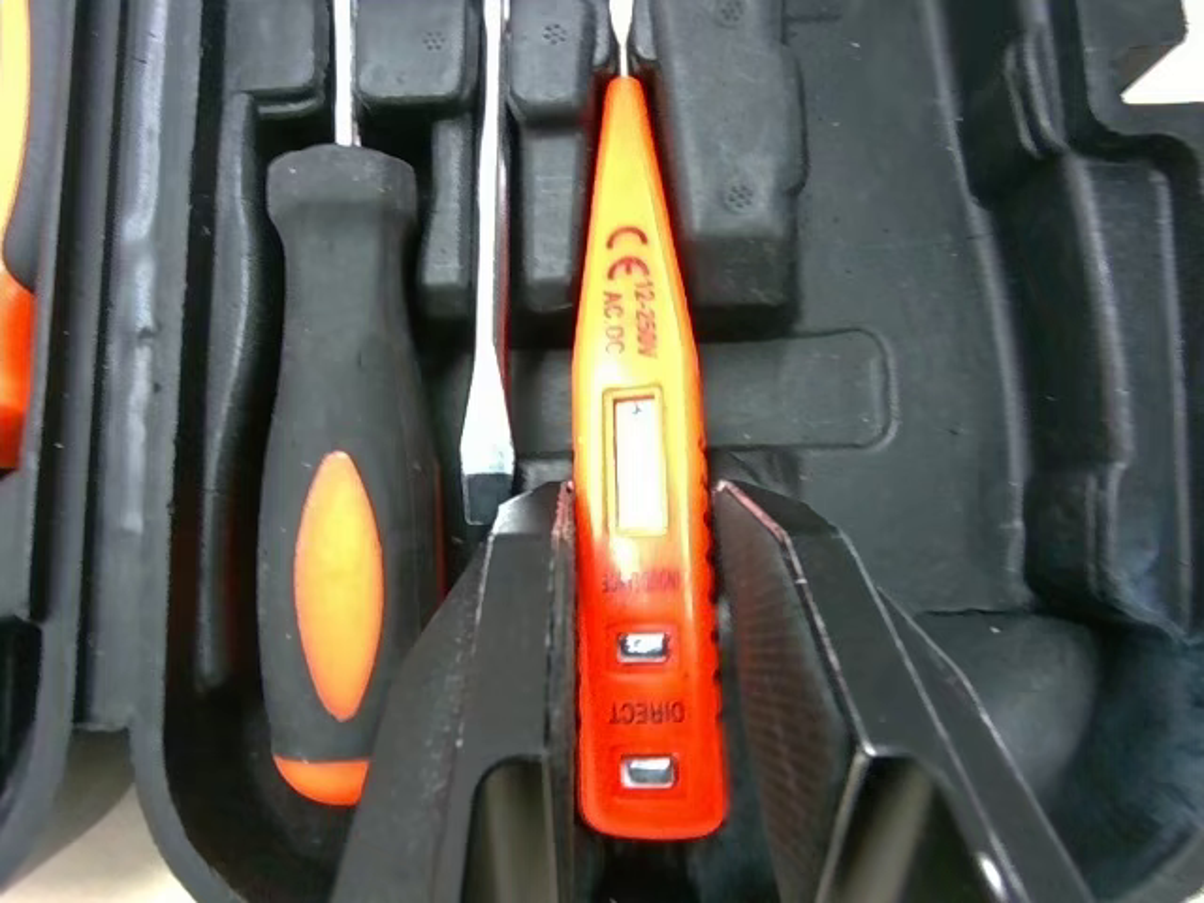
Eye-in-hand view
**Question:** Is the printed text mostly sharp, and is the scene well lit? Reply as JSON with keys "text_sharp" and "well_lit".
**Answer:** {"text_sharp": false, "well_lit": true}

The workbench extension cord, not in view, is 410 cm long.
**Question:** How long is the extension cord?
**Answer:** 410 cm

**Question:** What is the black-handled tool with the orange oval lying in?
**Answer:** It is lying in a black molded plastic tool case.

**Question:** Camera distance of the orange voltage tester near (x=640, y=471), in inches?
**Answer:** approximately 3.8 inches

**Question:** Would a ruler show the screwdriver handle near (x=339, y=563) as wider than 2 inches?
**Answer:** no

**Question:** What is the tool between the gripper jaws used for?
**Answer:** Testing for electrical voltage

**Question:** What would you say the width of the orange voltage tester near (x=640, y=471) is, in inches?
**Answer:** approximately 0.7 inches

